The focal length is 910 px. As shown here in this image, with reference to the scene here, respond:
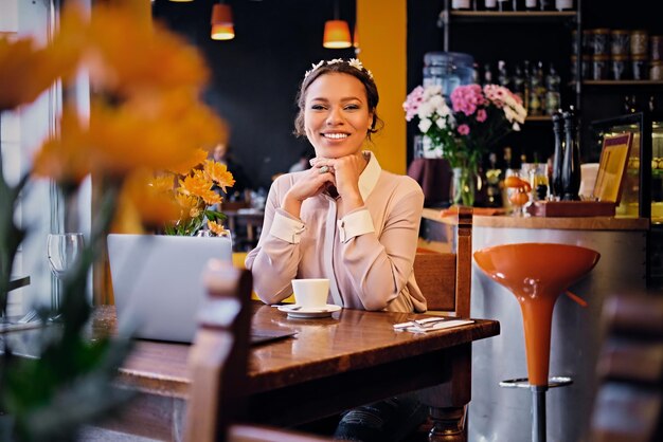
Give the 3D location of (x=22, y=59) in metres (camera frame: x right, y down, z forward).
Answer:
(-0.15, -0.08, 0.43)

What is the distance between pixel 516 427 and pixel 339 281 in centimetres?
156

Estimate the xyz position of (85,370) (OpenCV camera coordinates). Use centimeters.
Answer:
(-12, 8, 46)

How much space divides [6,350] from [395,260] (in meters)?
1.97

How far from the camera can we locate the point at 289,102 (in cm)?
1019

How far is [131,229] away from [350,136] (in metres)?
1.87

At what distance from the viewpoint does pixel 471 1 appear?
272 inches

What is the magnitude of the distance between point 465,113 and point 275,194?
7.81 feet

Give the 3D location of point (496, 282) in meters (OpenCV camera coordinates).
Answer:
(0.67, 0.25, 3.72)

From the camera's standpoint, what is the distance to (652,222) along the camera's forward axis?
3.66 metres

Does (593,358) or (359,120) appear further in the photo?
(593,358)

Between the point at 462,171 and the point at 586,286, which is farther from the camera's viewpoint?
the point at 462,171

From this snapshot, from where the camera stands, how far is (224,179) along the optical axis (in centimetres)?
214

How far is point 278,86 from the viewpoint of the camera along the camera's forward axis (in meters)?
10.2

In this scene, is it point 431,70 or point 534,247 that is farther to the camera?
point 431,70

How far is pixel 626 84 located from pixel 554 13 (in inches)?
29.5

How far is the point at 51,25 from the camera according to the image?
11.9 feet

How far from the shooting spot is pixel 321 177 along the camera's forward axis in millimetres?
2500

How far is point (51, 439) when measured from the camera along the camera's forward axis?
45 centimetres

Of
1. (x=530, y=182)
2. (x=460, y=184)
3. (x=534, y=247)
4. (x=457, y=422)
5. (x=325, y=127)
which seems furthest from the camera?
(x=460, y=184)

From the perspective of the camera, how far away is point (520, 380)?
136 inches

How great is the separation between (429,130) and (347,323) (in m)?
3.14

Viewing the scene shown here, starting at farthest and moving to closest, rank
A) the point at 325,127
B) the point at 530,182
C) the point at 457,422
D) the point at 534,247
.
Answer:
the point at 530,182 → the point at 534,247 → the point at 325,127 → the point at 457,422
